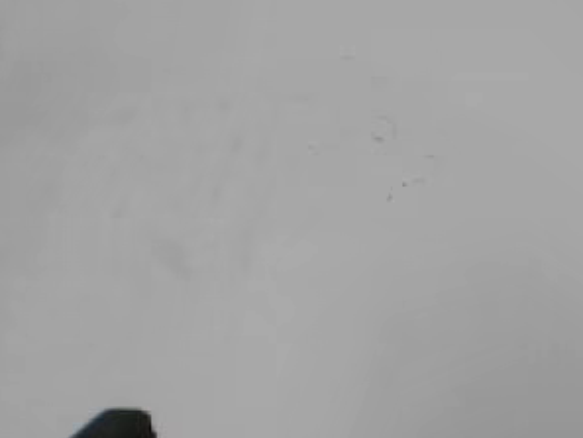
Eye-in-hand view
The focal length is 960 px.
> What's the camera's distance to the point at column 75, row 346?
About 41 centimeters from the camera.
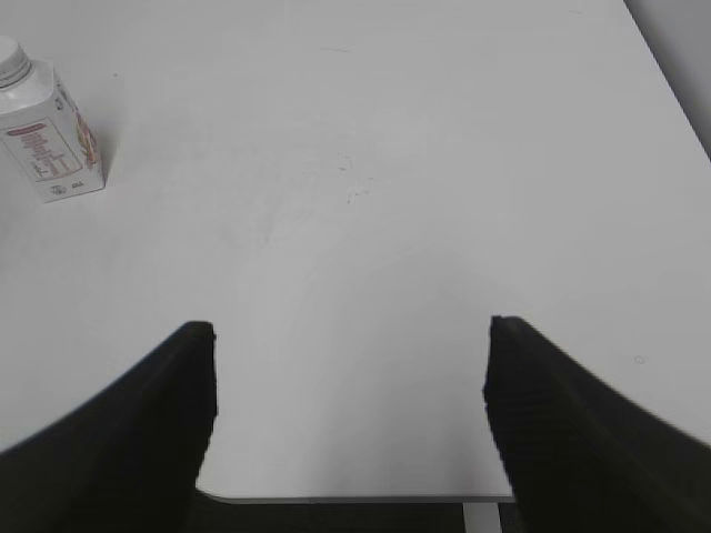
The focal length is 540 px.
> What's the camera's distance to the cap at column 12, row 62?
About 37 centimeters from the camera.
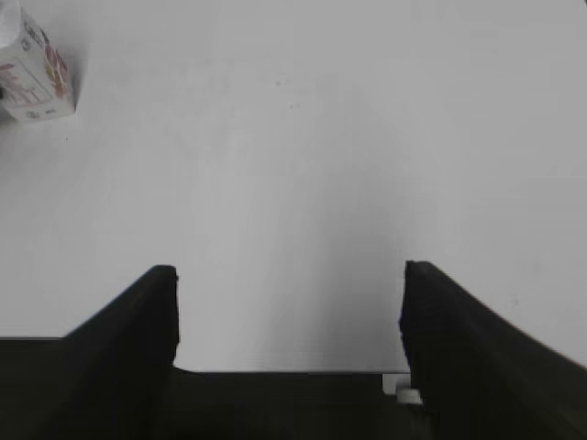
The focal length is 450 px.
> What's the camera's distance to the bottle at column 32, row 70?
About 37 centimeters from the camera.
